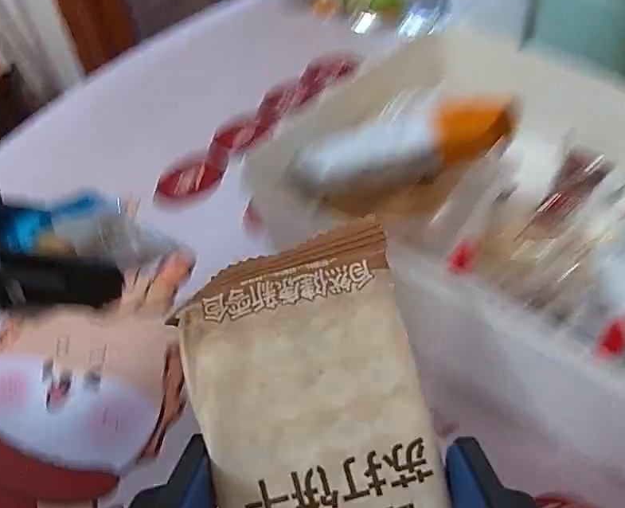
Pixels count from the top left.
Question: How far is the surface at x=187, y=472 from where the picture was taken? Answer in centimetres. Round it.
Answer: 9

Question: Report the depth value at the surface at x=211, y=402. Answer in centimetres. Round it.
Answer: 10

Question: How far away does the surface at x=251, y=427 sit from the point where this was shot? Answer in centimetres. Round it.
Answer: 10

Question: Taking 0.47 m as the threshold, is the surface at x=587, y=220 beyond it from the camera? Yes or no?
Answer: No

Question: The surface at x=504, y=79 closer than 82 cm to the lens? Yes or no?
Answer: Yes

